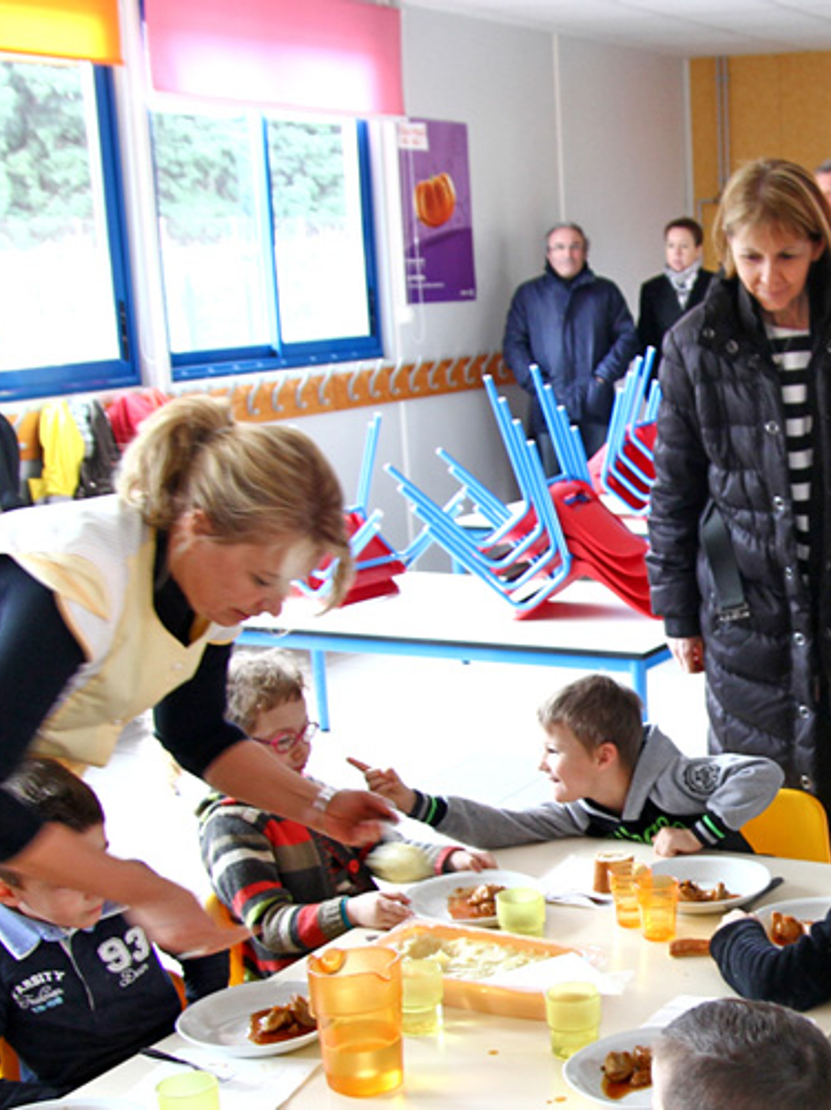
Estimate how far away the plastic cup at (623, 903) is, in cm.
208.0
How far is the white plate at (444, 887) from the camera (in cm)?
222.5
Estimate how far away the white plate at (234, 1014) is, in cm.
185.3
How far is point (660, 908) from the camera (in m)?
2.03
